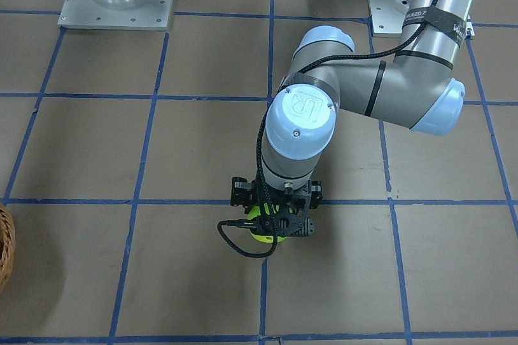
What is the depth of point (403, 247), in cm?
82.1
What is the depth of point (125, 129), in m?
0.915
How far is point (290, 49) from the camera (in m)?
1.039
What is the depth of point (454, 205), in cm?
86.7
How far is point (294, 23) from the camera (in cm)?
108.9
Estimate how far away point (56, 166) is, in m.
0.869
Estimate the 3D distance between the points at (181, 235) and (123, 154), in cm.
21.6
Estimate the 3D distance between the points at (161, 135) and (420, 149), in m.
0.538
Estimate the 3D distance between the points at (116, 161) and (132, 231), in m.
0.156
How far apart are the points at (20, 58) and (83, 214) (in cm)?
42.6
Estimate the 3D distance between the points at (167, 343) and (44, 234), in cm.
30.5
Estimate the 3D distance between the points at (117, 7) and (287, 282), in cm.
75.4
